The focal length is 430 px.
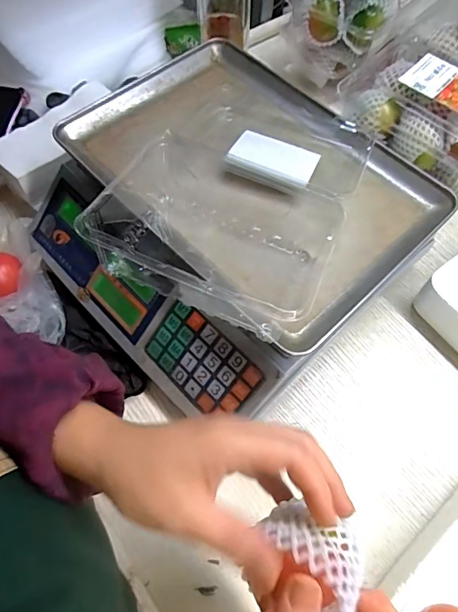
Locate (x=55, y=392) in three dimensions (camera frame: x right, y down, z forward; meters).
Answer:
(-0.095, 0.048, 0.233)

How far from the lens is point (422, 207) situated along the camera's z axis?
407 mm

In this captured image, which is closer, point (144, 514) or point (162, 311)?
point (144, 514)

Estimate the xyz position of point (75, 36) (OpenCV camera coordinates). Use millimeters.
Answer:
(-200, -349, 573)

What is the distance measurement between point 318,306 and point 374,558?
230 millimetres

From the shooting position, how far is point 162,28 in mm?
657

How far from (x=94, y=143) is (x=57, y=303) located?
170mm

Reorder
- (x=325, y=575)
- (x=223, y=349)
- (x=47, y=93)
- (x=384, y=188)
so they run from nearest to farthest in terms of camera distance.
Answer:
(x=325, y=575), (x=223, y=349), (x=384, y=188), (x=47, y=93)

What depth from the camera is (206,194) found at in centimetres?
40.4

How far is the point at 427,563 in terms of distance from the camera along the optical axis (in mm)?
316

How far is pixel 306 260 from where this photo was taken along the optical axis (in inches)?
14.83

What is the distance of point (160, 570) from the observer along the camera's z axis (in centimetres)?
35.9

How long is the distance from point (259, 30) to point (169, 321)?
0.556 meters

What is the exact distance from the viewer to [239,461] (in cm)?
21.3

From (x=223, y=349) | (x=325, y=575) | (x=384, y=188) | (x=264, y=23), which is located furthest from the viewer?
(x=264, y=23)

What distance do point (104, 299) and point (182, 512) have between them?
285 millimetres

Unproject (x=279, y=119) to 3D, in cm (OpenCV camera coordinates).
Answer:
(5.5, -19.8, 46.0)

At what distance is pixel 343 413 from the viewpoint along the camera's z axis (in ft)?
1.407

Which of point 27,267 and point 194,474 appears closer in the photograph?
point 194,474

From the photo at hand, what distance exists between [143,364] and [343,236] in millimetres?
228

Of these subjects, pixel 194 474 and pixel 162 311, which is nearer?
pixel 194 474

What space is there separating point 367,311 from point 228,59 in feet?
1.079

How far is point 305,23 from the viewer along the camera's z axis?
1.894 ft
